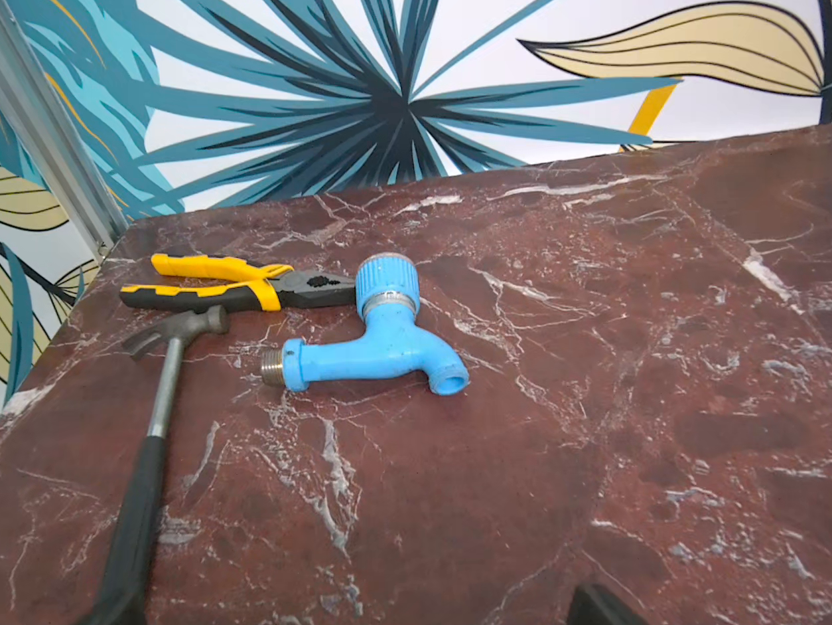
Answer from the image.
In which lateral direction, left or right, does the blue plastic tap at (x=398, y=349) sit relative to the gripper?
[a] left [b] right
b
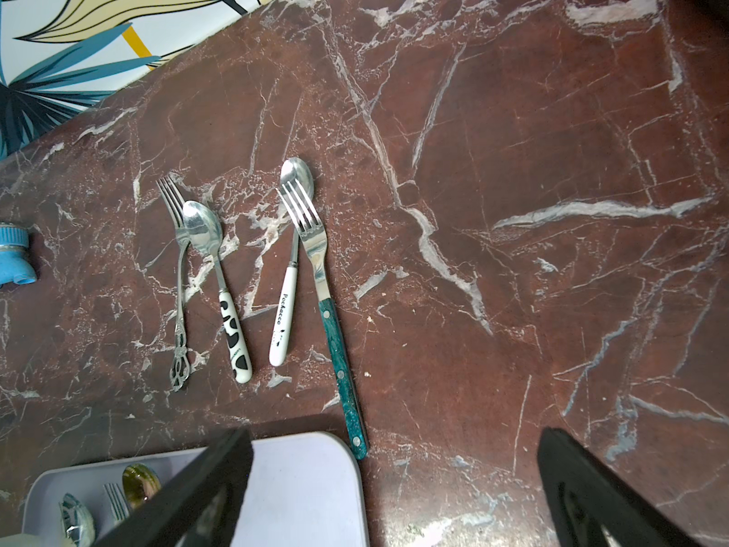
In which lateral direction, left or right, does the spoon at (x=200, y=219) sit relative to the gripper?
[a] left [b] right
a
